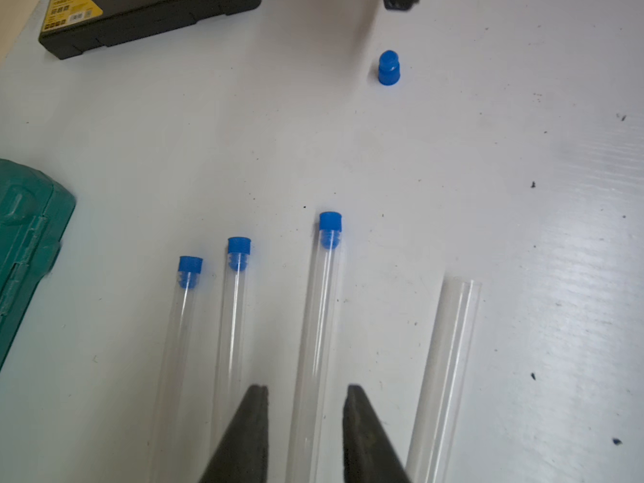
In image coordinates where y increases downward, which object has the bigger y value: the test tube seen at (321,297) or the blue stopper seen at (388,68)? the test tube
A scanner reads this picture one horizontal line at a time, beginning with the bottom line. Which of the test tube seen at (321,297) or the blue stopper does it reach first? the test tube
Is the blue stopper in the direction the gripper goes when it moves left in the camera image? no
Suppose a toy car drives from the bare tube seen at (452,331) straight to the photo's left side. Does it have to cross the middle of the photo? yes
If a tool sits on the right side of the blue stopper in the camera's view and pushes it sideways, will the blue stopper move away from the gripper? no
